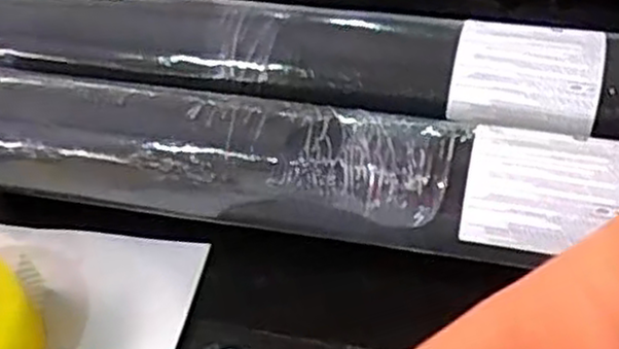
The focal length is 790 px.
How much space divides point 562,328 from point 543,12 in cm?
47.3

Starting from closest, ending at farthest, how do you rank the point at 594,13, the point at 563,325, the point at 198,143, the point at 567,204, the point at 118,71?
1. the point at 563,325
2. the point at 567,204
3. the point at 198,143
4. the point at 118,71
5. the point at 594,13

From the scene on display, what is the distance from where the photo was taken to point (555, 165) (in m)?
0.485

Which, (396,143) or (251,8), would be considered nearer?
(396,143)

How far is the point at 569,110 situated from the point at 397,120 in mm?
119

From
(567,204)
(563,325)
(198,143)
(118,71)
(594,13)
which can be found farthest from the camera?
(594,13)

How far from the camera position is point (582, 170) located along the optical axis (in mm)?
480

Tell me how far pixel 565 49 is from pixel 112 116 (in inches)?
12.52

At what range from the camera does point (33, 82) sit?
59.5 centimetres

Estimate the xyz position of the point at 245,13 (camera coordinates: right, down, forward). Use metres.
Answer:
(-0.047, -0.119, 0.600)

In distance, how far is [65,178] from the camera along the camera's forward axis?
576 millimetres

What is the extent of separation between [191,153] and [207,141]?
0.017 m

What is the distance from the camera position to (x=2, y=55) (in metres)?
0.630

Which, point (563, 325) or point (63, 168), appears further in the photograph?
point (63, 168)

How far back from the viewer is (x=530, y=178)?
19.04 inches

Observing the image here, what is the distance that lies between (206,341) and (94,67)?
22.8 cm

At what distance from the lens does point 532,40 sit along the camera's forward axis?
55.0 centimetres

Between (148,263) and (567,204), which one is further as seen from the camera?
(148,263)

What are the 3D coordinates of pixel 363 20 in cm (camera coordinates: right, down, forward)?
(4.1, -11.5, 59.4)

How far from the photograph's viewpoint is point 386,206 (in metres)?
0.507

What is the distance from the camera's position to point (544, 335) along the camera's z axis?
12.95 inches

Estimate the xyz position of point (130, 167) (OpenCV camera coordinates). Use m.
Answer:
(-0.125, -0.005, 0.561)

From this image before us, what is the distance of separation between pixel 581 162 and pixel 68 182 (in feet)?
1.160
